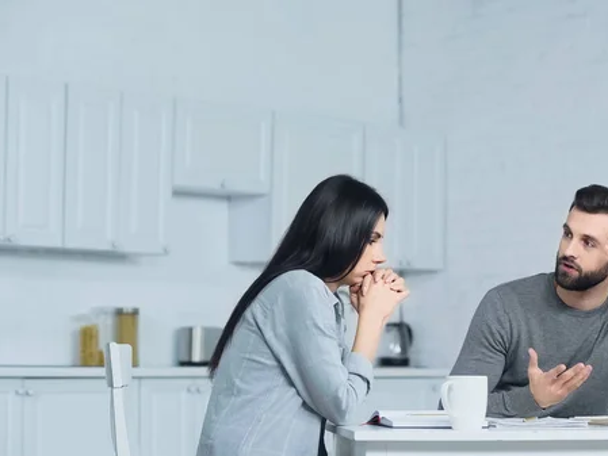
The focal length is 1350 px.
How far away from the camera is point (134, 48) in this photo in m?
5.92

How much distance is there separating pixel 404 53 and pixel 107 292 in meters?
2.07

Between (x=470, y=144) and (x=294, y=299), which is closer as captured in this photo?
(x=294, y=299)

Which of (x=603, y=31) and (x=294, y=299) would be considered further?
(x=603, y=31)

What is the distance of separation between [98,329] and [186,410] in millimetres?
517

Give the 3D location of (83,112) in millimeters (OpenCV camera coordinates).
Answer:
(-882, -460, 5400)

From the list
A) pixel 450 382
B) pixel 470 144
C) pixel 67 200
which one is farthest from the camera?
pixel 470 144

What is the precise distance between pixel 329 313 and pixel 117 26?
3423 mm

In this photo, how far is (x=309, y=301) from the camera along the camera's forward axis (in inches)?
107

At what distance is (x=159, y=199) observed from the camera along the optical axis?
18.4ft

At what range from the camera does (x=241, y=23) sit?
6286 mm

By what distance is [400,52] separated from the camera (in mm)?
6842

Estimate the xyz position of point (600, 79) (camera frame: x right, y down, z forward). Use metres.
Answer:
(1.30, -0.65, 5.86)

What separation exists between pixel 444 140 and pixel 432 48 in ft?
1.56

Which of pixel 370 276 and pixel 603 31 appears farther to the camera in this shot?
pixel 603 31

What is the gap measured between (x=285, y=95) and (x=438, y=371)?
1486mm

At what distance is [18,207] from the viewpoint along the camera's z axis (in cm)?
522

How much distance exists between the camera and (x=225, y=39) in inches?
245

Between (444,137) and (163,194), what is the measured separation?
162 cm

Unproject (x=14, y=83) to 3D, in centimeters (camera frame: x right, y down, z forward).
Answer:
(-112, -56, 522)

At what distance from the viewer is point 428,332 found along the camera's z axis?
6601 millimetres

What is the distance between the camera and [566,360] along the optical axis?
3.50 metres

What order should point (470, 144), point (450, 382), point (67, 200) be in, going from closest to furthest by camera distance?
point (450, 382) < point (67, 200) < point (470, 144)
